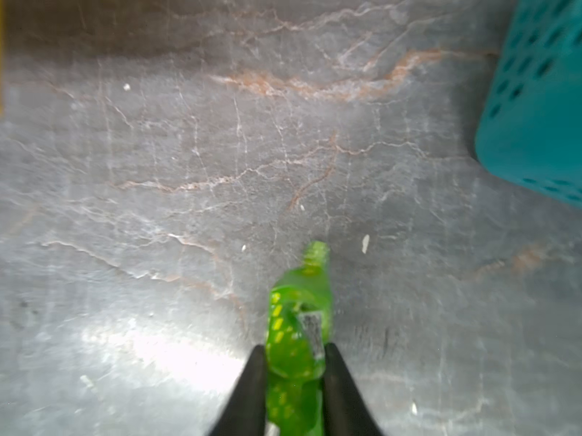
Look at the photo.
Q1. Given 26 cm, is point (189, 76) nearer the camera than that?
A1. yes

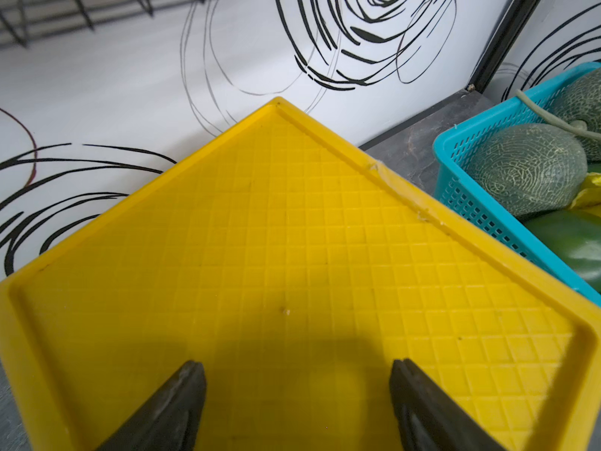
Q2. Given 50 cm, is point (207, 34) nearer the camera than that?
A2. yes

